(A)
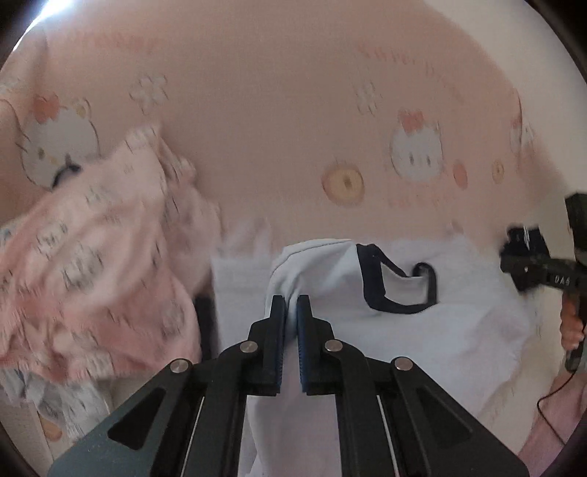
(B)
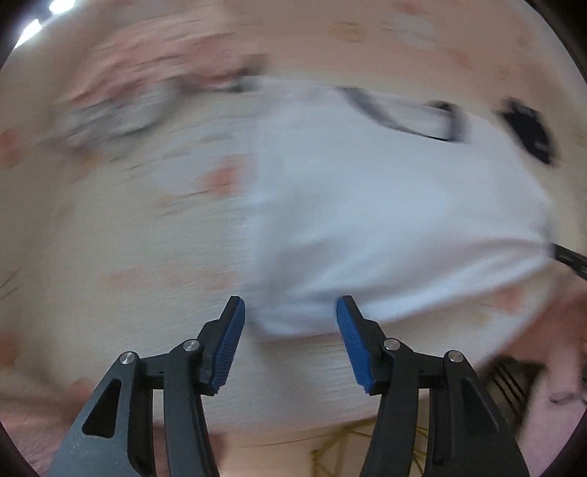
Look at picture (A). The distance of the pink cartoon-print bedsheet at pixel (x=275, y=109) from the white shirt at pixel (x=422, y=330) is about 0.319 m.
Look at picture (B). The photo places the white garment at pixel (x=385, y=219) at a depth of 0.147 m.
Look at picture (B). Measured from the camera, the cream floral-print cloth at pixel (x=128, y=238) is 0.145 m away.
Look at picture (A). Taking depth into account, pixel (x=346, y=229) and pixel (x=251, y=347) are 0.229 m apart.
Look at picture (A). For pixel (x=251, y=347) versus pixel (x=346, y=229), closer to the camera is pixel (x=251, y=347).
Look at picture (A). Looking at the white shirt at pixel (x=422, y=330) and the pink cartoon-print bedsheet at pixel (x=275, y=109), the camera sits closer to the white shirt.
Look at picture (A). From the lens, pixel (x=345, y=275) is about 0.143 m away.
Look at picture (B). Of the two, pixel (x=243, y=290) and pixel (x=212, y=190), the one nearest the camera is pixel (x=243, y=290).
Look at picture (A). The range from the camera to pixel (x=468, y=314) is 0.166 m.
